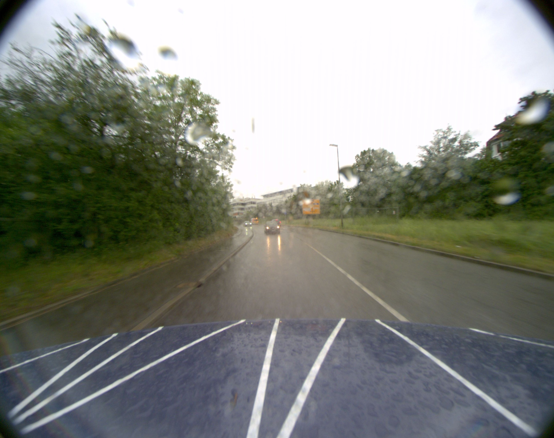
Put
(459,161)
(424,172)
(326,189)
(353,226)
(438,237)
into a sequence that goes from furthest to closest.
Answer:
(326,189) > (424,172) > (459,161) > (353,226) > (438,237)

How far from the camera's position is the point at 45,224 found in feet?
24.9

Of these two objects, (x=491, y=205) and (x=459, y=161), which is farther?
(x=459, y=161)

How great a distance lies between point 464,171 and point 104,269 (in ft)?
95.3

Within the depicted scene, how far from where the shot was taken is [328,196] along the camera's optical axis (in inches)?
2280

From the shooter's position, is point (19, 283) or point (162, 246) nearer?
point (19, 283)

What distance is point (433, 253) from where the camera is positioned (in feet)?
22.7

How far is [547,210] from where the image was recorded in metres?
12.1

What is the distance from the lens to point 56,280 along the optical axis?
17.8ft

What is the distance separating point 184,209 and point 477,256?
1287 centimetres

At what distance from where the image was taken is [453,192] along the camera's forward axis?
21.4 meters

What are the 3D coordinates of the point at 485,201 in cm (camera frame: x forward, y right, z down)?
(1830, 1954, -182)

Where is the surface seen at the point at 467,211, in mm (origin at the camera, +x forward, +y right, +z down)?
(18284, 17758, -893)

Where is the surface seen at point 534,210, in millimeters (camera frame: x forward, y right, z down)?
(14346, 18886, -759)

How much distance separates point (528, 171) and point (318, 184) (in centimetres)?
5539

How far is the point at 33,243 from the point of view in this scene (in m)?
7.28

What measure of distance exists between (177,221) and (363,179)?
36370 mm

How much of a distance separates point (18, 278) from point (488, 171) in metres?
32.1

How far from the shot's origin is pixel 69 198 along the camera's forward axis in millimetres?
6542

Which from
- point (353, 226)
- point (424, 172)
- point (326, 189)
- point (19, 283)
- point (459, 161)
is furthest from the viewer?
point (326, 189)

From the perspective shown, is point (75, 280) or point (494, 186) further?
point (494, 186)

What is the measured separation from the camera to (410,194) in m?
27.2

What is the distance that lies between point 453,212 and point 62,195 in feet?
96.4
